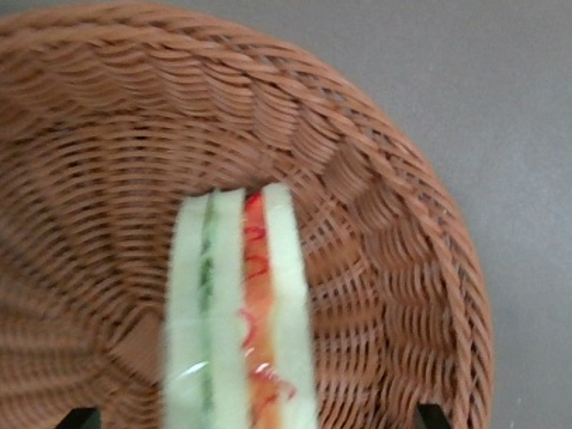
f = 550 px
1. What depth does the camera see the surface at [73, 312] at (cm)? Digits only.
25
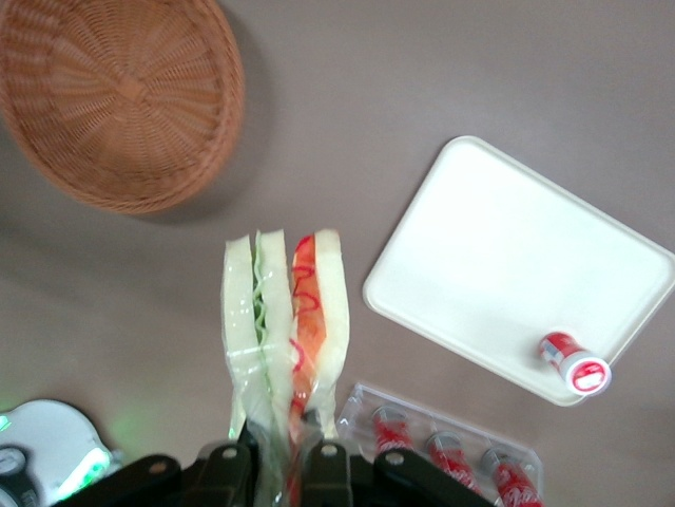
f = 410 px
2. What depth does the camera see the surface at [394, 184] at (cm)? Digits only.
54
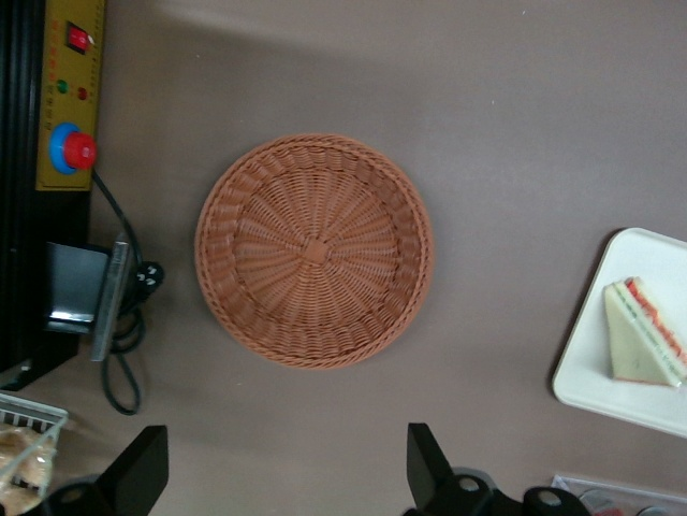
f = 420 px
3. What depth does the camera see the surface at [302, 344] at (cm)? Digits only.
54
